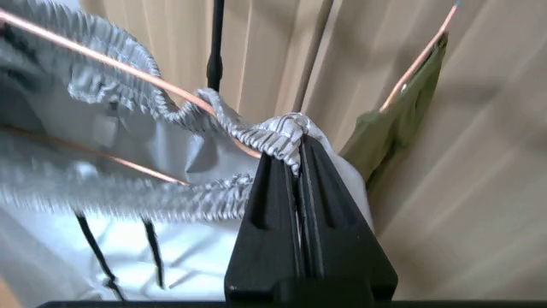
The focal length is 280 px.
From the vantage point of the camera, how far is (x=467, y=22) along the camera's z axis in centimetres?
45.7

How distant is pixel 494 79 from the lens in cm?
48.5

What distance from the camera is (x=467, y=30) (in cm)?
46.3

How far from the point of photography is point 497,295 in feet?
2.487

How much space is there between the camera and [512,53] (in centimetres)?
45.1

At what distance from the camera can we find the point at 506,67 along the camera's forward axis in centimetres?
46.5

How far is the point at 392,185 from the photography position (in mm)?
736

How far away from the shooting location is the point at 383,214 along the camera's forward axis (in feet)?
2.672
